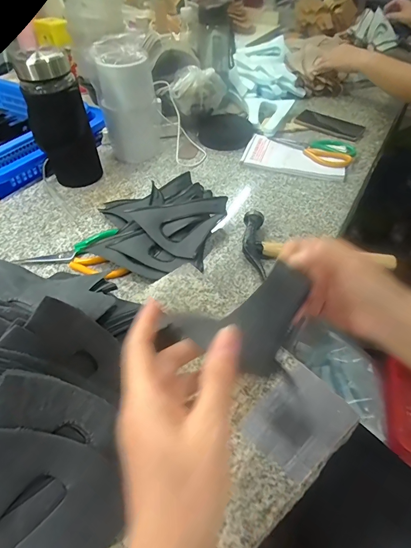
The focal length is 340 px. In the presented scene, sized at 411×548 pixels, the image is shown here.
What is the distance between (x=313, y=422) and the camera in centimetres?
34.2

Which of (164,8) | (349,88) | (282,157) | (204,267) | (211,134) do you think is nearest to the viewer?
(204,267)

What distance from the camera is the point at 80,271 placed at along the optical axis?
1.759 ft

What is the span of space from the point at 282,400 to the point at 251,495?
8.9 centimetres

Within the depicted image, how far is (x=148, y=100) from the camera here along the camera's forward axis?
69.4cm

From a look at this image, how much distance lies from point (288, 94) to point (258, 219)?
22.07 inches

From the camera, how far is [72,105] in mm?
595

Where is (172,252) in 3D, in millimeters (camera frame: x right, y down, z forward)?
(-52, -35, 539)

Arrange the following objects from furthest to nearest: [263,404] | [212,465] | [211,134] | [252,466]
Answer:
[211,134]
[263,404]
[252,466]
[212,465]

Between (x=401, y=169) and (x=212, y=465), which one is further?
(x=401, y=169)

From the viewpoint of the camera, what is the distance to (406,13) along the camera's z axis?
1106mm

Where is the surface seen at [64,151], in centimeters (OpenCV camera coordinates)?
(-26.9, -23.5, 64.7)

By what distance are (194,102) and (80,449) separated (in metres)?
0.72

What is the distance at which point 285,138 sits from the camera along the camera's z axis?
2.553 feet

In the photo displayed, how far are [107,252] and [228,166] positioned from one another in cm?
34.7

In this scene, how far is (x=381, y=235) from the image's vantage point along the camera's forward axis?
1.49m

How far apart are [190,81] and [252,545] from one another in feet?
2.58

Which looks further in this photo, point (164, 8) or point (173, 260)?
point (164, 8)

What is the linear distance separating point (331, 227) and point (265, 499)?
1.424 ft

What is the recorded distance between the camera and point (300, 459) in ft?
1.05

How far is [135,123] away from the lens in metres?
0.71

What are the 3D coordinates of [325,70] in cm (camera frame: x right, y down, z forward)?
(33.3, -56.8, 90.6)

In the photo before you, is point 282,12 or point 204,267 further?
point 282,12
